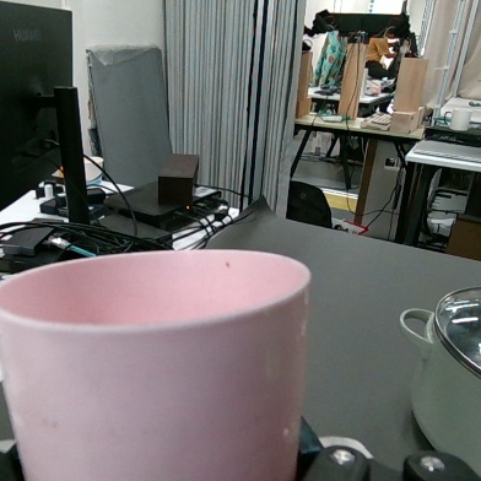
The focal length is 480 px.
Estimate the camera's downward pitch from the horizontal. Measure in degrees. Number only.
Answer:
24
